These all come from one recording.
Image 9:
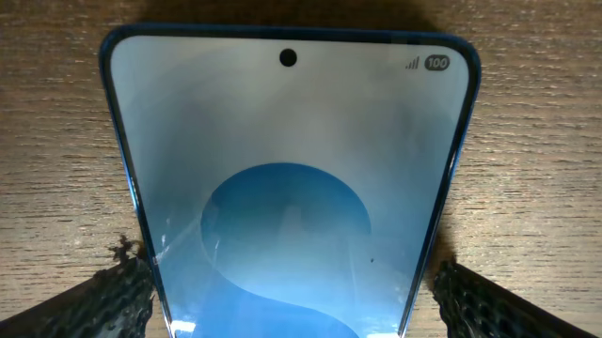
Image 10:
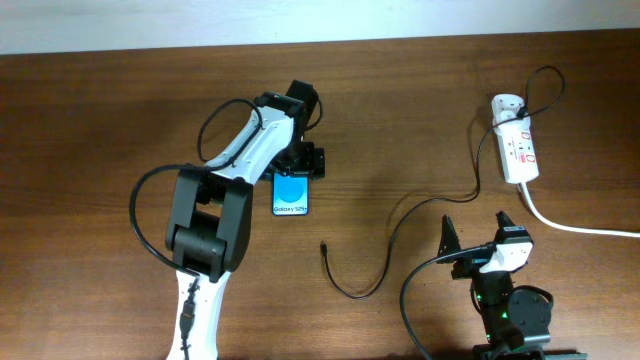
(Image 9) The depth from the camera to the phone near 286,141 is 0.066 m.
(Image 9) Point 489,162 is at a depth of 0.079 m.
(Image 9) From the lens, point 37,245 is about 0.093 m away.
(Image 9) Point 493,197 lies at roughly 0.083 m from the camera.
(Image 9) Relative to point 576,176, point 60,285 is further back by 0.020 m.
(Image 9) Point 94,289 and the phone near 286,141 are 0.056 m apart.
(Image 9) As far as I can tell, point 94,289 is 0.070 m from the camera.
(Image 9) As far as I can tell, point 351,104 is 0.063 m from the camera.
